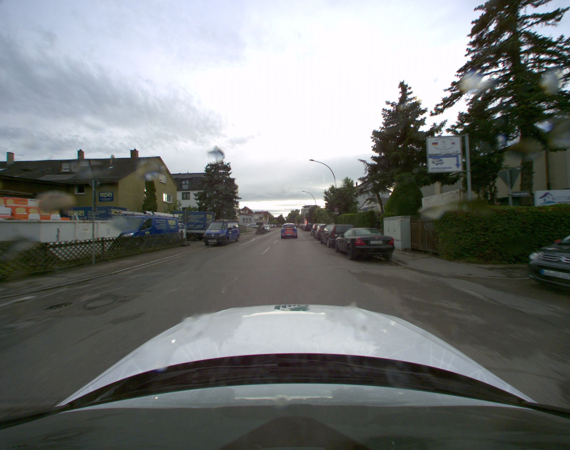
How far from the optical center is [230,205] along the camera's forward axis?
29.9 m

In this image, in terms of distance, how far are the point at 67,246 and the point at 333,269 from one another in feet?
33.9

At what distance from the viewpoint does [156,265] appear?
8882 mm

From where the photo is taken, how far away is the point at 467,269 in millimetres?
6365

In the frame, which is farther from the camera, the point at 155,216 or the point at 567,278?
the point at 155,216

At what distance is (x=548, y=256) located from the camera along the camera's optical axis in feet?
15.1

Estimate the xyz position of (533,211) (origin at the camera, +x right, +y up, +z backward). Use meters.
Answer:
(7.74, 0.40, -6.76)

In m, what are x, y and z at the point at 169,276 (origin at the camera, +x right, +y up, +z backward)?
(-3.80, -1.65, -6.77)

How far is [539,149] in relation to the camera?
36.2ft

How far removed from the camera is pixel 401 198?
12.4 m

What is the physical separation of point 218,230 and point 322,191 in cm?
1678

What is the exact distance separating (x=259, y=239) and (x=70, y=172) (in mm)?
23060

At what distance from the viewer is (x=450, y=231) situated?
7843 millimetres

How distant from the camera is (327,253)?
33.1 ft

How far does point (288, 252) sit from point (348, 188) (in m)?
19.0

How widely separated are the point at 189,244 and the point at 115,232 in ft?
19.1

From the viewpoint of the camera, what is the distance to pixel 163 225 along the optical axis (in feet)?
52.0

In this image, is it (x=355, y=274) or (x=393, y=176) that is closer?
(x=355, y=274)

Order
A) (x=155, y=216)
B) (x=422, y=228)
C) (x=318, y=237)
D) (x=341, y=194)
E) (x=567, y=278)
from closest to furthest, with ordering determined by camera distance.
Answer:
(x=567, y=278) < (x=422, y=228) < (x=155, y=216) < (x=318, y=237) < (x=341, y=194)

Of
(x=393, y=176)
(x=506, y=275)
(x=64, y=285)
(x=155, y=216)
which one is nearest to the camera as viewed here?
(x=506, y=275)

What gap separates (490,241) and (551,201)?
293 centimetres

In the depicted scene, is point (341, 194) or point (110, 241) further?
point (341, 194)

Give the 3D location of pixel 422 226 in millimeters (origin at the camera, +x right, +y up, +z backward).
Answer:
(6051, -130, -9681)
